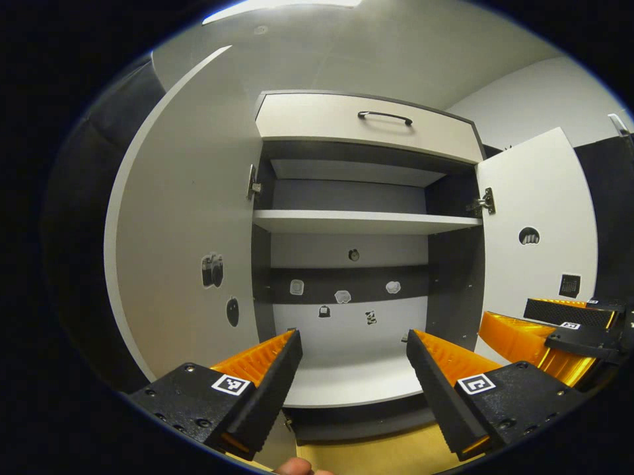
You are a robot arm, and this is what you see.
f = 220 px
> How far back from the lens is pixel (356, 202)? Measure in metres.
around 0.549m
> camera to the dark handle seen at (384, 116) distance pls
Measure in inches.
around 12.2in
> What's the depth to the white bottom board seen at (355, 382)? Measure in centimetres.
around 41.1cm
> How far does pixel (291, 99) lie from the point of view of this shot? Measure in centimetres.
around 30.3cm
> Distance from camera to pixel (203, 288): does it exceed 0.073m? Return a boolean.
true
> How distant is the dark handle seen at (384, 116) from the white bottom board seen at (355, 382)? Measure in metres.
around 0.681m
